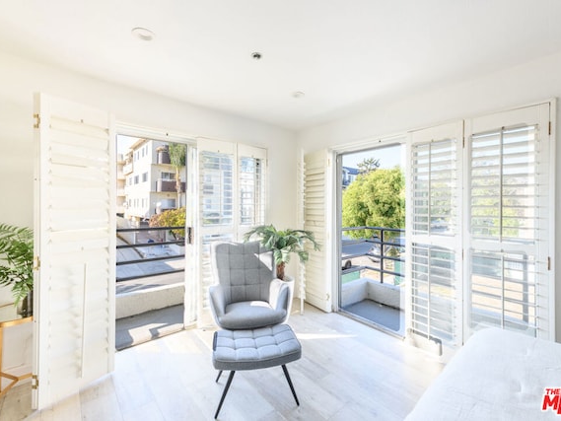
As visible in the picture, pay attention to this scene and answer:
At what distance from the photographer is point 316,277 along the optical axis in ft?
11.6

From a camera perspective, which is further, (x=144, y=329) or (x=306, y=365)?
(x=144, y=329)

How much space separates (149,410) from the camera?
1753 mm

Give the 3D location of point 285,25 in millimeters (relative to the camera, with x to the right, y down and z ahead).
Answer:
(27, -1121, 1598)

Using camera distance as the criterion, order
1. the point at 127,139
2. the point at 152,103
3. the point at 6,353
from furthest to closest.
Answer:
1. the point at 127,139
2. the point at 152,103
3. the point at 6,353

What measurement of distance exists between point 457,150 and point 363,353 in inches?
79.3

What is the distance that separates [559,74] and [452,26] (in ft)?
3.24

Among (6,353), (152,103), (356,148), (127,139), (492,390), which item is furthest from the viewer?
(127,139)

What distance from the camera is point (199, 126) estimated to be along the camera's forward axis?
295 cm

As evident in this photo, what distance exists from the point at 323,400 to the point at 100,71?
10.1 ft

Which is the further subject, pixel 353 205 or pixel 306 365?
pixel 353 205

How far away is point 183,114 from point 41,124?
4.38 ft

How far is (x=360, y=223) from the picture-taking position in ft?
12.4

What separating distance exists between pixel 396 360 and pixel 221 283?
175 centimetres

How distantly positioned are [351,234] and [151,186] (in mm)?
3392

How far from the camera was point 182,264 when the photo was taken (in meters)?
4.32

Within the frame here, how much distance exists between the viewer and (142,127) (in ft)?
8.30

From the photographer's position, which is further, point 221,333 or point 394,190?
point 394,190

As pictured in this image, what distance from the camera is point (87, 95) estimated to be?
2223 millimetres

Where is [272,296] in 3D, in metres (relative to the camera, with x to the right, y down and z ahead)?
(-0.08, 0.83, 2.54)

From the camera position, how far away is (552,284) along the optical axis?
191cm

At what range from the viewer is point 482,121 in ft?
7.18

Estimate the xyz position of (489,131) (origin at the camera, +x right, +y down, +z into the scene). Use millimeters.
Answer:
(1670, -632, 2166)
